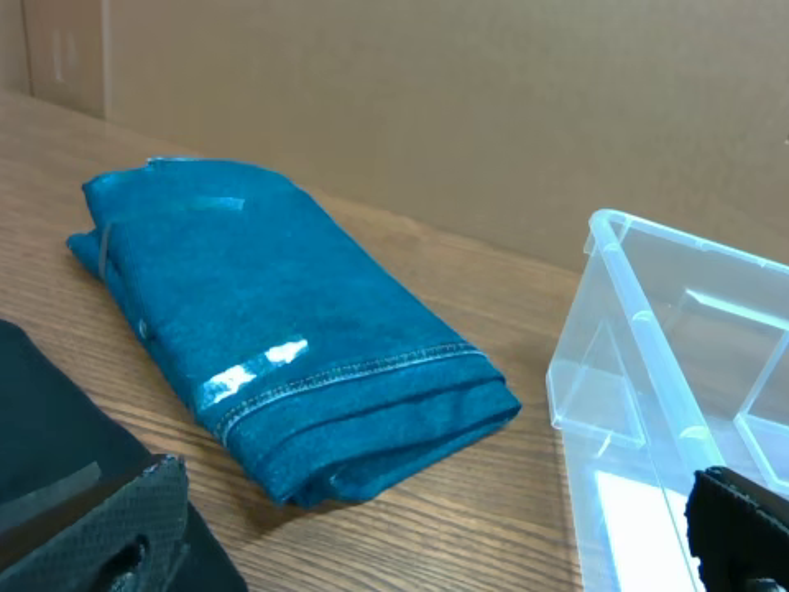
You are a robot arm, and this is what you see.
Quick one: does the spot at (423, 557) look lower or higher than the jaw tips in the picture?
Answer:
The spot at (423, 557) is lower in the picture.
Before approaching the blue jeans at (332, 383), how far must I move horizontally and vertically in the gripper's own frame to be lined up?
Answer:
It's 5.9 cm left and 9.7 cm down in the gripper's frame.
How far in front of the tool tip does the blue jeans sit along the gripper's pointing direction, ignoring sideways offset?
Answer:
16.8 cm.
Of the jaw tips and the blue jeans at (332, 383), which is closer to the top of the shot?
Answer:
The blue jeans at (332, 383) is closer to the top edge than the jaw tips.
